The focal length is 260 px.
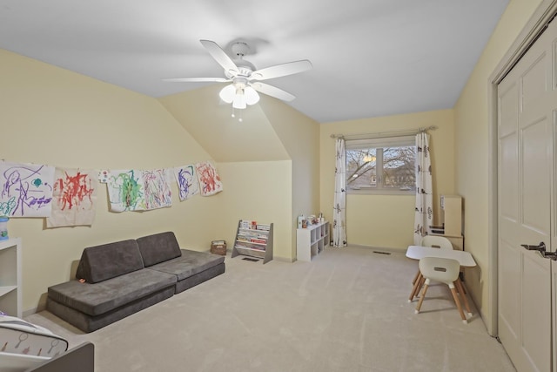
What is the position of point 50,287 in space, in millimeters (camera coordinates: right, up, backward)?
(-2307, -1028, -2588)

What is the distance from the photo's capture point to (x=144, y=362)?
73.5 inches

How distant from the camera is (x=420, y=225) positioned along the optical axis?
4.36 metres

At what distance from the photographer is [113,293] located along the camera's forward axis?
96.7 inches

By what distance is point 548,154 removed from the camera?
4.45ft

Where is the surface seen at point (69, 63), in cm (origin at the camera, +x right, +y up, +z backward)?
(-215, 126, -263)

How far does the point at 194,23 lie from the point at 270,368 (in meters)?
2.58

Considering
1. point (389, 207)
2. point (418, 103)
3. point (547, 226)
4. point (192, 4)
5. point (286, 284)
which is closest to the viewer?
point (547, 226)

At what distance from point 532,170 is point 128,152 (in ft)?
13.2

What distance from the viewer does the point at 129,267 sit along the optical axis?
3.04 m

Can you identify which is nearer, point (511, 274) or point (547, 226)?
point (547, 226)

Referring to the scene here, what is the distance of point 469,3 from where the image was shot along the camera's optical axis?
1.73 m

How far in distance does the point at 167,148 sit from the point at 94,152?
1.04 metres

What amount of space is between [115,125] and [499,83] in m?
4.07

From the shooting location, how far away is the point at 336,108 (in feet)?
13.8

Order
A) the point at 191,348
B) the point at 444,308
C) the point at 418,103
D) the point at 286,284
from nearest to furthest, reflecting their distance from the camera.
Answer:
the point at 191,348, the point at 444,308, the point at 286,284, the point at 418,103

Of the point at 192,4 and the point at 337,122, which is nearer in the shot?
the point at 192,4

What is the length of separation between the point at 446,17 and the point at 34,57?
3682mm

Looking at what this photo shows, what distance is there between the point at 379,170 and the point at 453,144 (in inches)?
49.4

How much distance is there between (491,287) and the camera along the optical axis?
215 centimetres

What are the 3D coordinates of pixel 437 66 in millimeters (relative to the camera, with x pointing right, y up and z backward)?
(1673, 1256, -2699)

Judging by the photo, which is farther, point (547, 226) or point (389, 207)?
point (389, 207)

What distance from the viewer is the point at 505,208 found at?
197 cm
